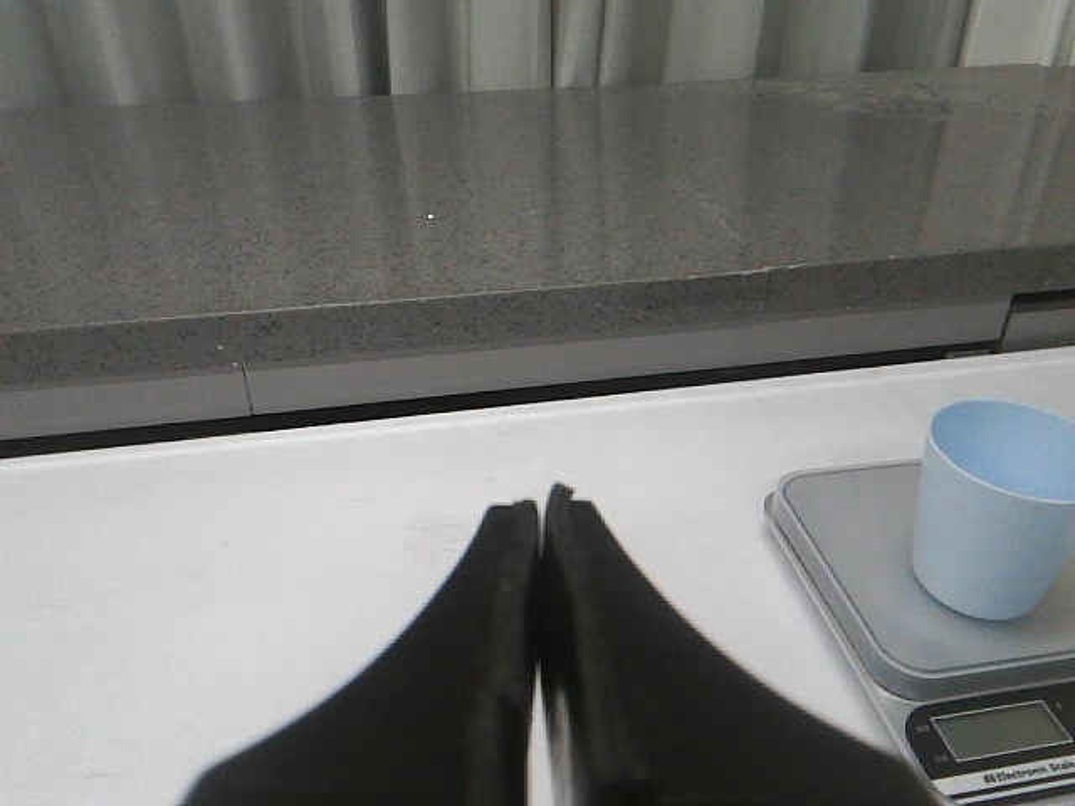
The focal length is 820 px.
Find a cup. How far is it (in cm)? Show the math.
Location: (995, 528)
Endpoints: (989, 619), (1003, 401)
Size in pixels = sqrt((1003 - 989)**2 + (619 - 401)**2) = 218 px
Real size ~ 10.3 cm
Distance = focal length * real size / size in pixels = 820 * 10.3 / 218 = 38.7 cm
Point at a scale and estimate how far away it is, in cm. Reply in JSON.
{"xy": [971, 696], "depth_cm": 37.5}
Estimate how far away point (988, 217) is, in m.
0.685
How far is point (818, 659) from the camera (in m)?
0.418
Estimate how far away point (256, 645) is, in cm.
42.9
